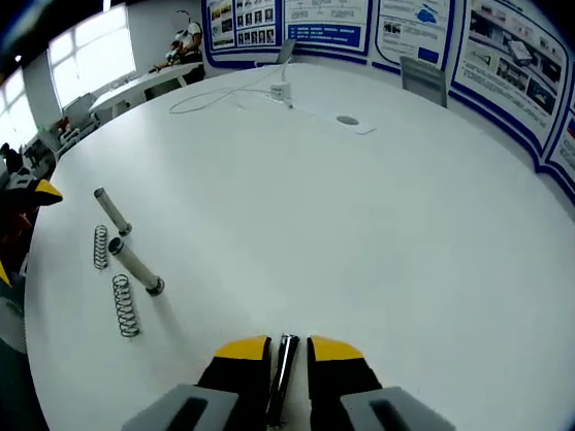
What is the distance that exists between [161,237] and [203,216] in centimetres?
4.6

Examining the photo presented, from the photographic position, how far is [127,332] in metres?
0.11

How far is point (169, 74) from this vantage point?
1.55m

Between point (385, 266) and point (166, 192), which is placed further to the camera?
point (166, 192)

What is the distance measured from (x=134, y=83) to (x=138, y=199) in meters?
2.51

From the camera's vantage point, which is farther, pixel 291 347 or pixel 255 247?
pixel 255 247

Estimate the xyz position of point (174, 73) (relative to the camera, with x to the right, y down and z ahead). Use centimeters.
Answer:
(-107.5, -140.6, 157.5)

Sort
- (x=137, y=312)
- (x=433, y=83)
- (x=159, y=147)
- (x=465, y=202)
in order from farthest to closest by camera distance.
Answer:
1. (x=433, y=83)
2. (x=159, y=147)
3. (x=465, y=202)
4. (x=137, y=312)

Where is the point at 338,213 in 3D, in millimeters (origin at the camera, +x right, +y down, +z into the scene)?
(46, -2, 196)

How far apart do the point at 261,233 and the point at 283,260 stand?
3.2 cm

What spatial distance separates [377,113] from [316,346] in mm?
452

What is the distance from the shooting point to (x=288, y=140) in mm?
293

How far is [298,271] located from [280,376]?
7.7cm

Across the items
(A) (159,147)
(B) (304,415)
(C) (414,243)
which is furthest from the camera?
(A) (159,147)

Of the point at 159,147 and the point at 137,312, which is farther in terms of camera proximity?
the point at 159,147

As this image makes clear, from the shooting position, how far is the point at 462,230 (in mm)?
182

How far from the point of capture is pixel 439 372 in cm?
9.3

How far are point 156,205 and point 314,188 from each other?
6.73 inches

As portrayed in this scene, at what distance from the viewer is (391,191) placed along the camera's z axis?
0.724 ft

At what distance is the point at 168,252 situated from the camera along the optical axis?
16.7 cm

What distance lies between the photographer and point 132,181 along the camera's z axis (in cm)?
24.4

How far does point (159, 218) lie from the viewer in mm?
195

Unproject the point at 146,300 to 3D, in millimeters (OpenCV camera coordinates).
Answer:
(-112, 64, 135)
